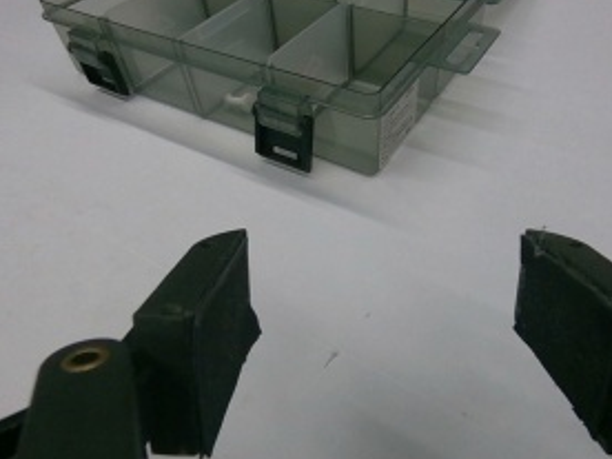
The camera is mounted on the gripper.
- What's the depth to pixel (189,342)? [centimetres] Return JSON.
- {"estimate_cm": 6.8}
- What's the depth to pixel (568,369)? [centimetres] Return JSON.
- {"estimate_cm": 7.7}
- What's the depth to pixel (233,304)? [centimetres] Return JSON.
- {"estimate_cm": 8.5}
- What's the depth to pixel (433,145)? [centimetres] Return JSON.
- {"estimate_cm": 21.4}
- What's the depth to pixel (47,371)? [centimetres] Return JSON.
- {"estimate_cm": 6.4}
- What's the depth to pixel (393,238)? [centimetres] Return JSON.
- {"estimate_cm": 18.0}
